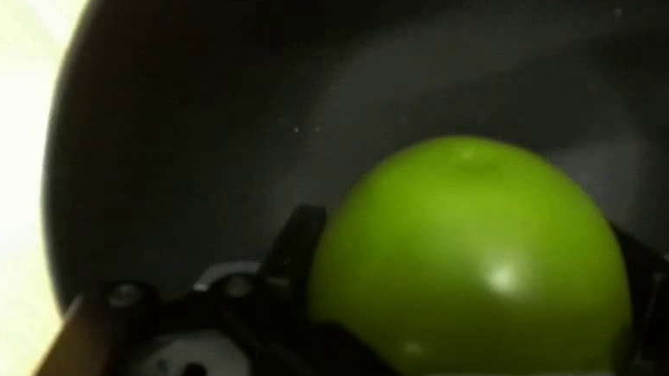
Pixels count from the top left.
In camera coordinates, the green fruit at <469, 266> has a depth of 110 mm.
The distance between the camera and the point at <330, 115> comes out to 173 mm.
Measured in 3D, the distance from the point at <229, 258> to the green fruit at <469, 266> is 83 mm.
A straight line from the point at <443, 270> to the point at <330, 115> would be 75 mm long.
